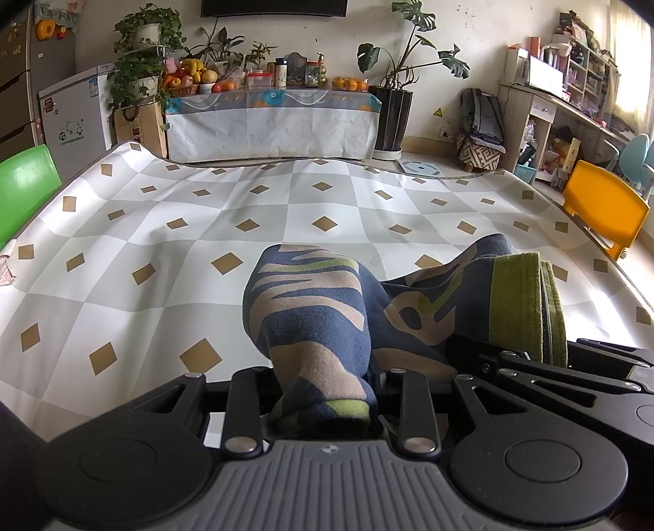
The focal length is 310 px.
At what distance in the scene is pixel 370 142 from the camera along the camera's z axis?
1663 mm

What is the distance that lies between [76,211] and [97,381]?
0.52 metres

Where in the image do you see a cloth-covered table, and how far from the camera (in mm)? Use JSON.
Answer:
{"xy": [270, 119], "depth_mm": 1508}

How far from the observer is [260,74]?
58.29 inches

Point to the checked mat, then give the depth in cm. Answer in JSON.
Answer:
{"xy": [163, 229], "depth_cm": 60.0}

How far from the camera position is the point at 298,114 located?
151.2cm

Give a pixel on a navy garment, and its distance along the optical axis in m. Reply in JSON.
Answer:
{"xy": [315, 310], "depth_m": 0.117}

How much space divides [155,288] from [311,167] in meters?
0.62

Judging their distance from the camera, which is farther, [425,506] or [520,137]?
[520,137]

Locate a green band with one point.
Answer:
(519, 302)

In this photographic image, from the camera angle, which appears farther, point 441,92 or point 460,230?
point 441,92

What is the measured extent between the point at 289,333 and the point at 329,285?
0.04 meters

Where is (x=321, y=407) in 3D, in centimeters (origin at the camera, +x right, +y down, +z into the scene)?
(-0.2, 3.5, 8.1)

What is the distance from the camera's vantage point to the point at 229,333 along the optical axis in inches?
14.67

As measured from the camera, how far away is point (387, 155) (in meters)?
1.77

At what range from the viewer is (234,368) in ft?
1.10

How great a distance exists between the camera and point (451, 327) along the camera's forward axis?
0.17m

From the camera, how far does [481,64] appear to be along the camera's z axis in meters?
1.57

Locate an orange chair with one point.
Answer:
(605, 212)

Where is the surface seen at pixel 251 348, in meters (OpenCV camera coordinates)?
(-0.095, 0.080, 0.359)

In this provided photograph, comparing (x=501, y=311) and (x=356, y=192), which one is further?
(x=356, y=192)

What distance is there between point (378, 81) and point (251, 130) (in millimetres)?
887
